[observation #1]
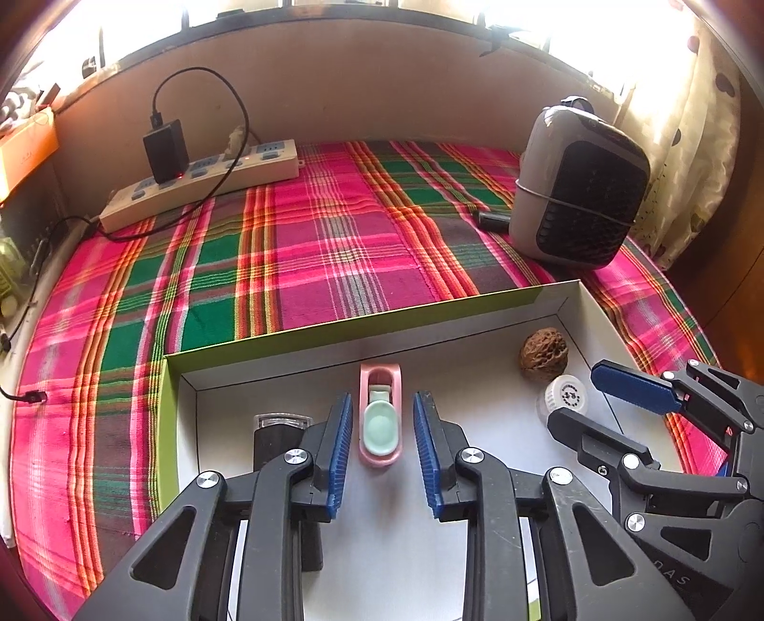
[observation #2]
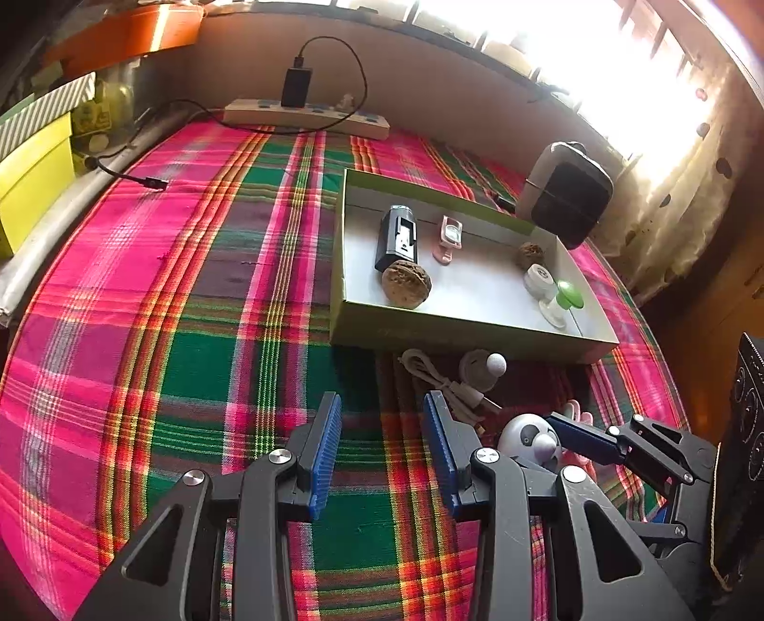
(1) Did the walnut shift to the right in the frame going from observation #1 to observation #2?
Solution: No
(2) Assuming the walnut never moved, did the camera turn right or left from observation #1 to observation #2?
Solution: Right
